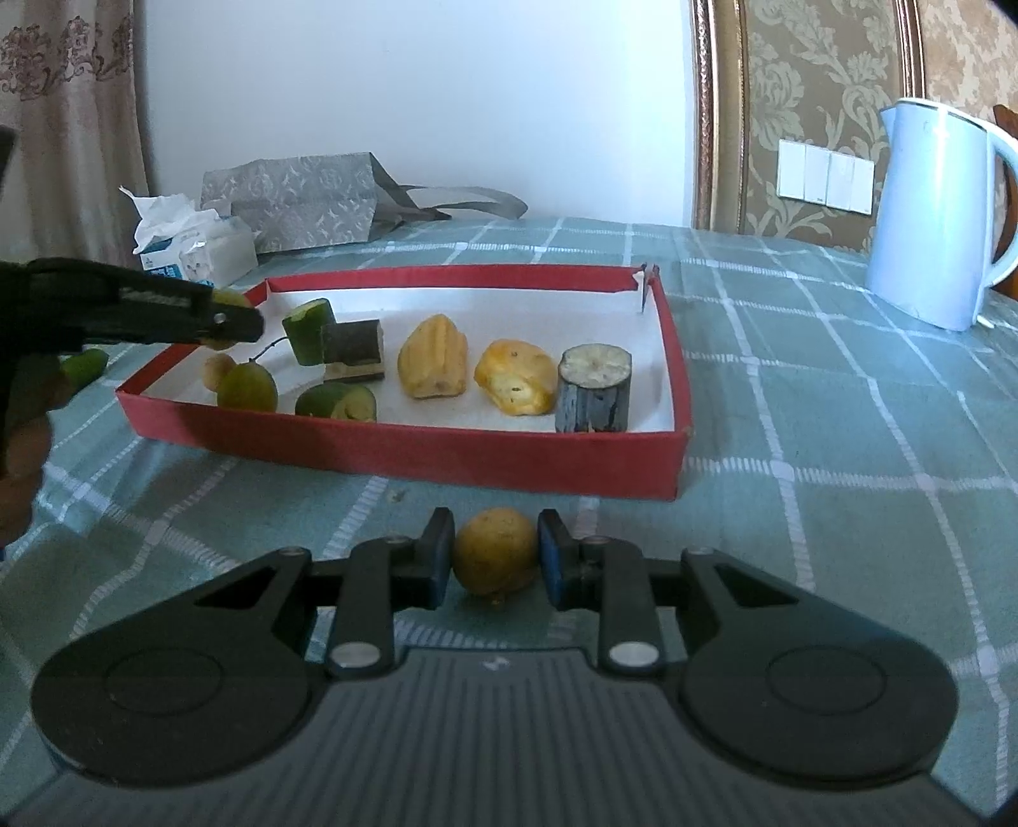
Q1. Which of these is closer to the viewer: the red box located at (641, 466) or the yellow chunk located at (432, 357)?
A1. the red box

Q2. Any idea how wide the yellow chunk located at (432, 357) is? Round it.
A2. 0.04 m

